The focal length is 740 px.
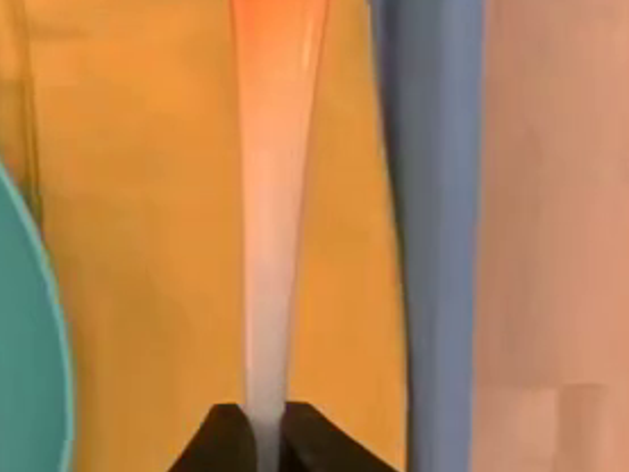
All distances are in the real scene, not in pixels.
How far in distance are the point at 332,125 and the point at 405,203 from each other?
0.031 meters

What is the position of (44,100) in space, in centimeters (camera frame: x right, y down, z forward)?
(-8.0, -4.0, 21.2)

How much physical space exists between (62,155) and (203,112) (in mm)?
44

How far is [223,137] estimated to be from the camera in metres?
0.220

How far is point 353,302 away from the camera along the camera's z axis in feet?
0.745

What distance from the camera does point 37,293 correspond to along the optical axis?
0.667ft

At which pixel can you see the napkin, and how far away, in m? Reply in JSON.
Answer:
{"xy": [135, 237], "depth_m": 0.222}

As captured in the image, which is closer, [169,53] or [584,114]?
[169,53]

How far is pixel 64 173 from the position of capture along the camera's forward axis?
21.6 cm

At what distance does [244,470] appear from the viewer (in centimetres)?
7.9

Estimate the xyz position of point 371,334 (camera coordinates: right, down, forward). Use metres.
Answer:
(0.016, 0.030, 0.229)

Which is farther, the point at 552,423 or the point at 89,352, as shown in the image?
the point at 552,423

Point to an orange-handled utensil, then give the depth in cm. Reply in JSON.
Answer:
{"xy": [275, 123], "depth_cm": 9.8}

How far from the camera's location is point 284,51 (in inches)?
3.80

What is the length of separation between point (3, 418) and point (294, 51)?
0.563 ft

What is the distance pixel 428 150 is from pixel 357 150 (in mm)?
20

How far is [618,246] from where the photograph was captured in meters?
0.246

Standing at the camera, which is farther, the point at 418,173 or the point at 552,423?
the point at 552,423

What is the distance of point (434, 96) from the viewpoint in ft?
0.696
